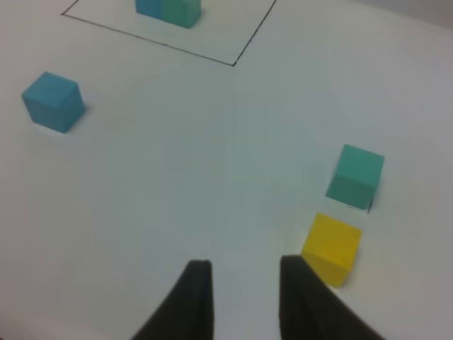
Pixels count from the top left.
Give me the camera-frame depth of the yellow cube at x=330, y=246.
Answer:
36.1 cm.
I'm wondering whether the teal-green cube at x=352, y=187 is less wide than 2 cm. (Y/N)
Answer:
N.
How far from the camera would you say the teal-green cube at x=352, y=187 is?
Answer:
41.1 cm.
